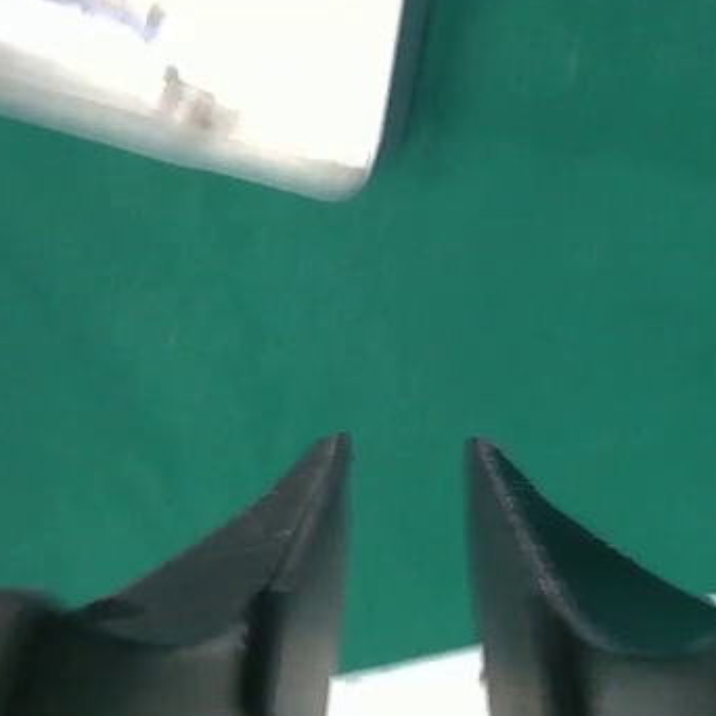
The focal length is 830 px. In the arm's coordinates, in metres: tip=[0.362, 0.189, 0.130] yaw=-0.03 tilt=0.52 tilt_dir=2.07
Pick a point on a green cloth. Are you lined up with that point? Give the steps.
Green cloth: at (710, 233)
Where the gripper would land: (514, 259)
Offset right in the picture ≈ 0.055 m
Offset up in the picture ≈ 0.013 m
Picture right, in the arm's axes = (cos(yaw), sin(yaw)) = (cos(-0.03), sin(-0.03)) = (1.000, -0.030)
Picture up, in the arm's axes = (-sin(yaw), cos(yaw)) = (0.030, 1.000)
Move = offset right × picture right + offset up × picture up = 0.055 × (1.000, -0.030) + 0.013 × (0.030, 1.000) = (0.055, 0.011) m
Goal = tip + move = (0.362, 0.189) + (0.055, 0.011) = (0.417, 0.200) m
Length of the move = √(0.055² + 0.011²) = 0.056 m
Lined up (within 0.02 m)? 0.056 ≥ 0.02, so no
